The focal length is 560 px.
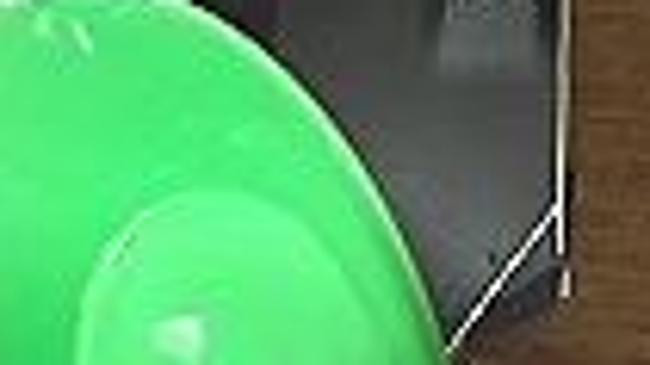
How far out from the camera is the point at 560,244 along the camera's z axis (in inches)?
15.45

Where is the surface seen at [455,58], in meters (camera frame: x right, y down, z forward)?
(0.099, -0.094, 0.424)

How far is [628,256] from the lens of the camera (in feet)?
1.729

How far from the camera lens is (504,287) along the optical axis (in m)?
0.396

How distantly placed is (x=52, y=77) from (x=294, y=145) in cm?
7.8

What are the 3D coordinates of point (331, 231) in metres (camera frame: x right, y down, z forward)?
(0.002, 0.012, 0.141)

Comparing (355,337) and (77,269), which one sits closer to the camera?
(355,337)

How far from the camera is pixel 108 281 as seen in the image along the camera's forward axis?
18.3cm

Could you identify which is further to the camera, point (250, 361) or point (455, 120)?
point (455, 120)

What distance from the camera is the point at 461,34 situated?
1.396 ft

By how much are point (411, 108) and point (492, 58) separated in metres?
0.069

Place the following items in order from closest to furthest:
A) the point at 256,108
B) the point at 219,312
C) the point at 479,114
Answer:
the point at 256,108
the point at 219,312
the point at 479,114

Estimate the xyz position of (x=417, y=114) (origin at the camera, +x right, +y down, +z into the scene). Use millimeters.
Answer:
(70, -52, 424)

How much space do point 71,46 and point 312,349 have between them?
0.107m

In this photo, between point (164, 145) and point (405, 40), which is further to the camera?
point (405, 40)

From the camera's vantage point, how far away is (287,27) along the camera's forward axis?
46.2 cm

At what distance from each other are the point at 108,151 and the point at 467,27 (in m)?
0.328

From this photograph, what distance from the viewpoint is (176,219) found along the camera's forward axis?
0.176 meters

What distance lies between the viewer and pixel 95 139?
16.9cm

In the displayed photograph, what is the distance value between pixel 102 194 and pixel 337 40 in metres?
0.308

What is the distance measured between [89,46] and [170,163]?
41mm

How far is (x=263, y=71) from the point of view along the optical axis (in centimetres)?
12.6

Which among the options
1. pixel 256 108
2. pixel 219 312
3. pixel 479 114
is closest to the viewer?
pixel 256 108
